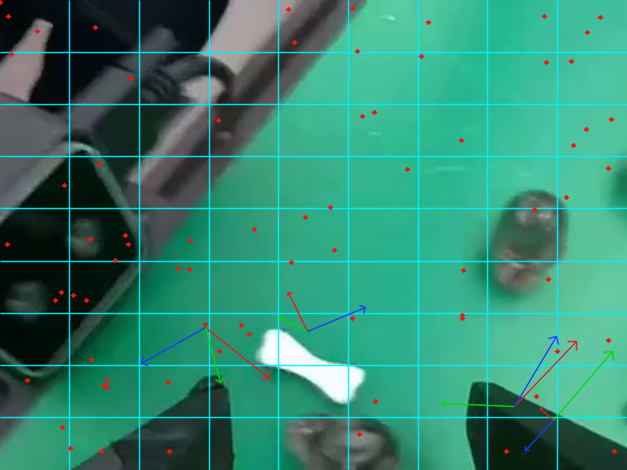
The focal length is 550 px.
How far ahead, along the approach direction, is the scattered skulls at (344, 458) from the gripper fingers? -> approximately 1.0 cm
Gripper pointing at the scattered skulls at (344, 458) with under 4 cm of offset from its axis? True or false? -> true
